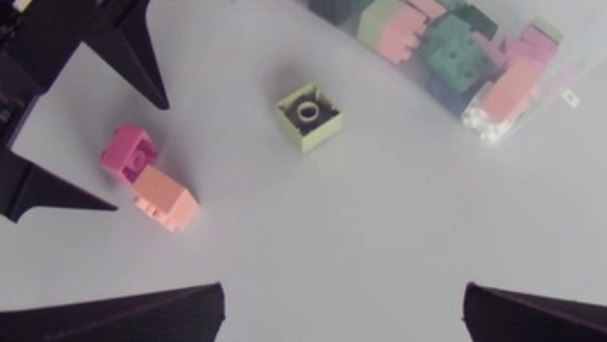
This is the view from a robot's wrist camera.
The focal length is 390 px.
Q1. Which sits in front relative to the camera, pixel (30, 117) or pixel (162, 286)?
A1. pixel (162, 286)

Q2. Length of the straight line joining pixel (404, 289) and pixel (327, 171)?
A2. 8.9 centimetres

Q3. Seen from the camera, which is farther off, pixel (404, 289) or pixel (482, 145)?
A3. pixel (482, 145)

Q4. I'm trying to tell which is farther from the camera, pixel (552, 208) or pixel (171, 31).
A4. pixel (171, 31)

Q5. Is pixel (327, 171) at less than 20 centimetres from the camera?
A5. no

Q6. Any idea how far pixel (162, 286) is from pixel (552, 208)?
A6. 26.8 centimetres

